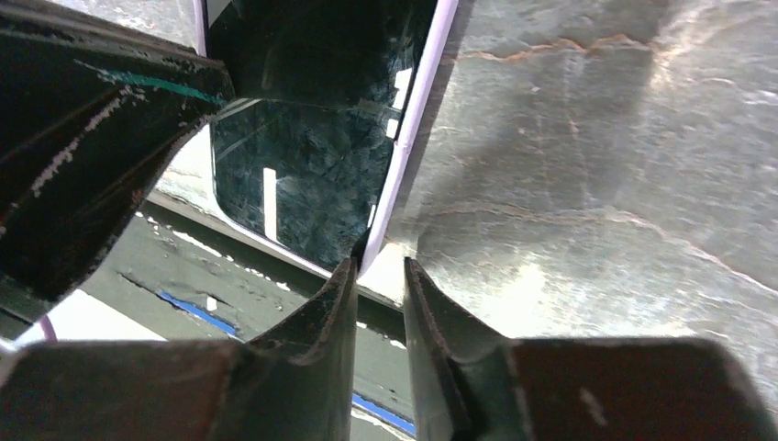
gripper has to go right for the phone at pixel column 330, row 60?
Answer: Nope.
Camera-to-phone at pixel column 330, row 60 range? Reply in plain English.
Answer: The depth is 121 millimeters.
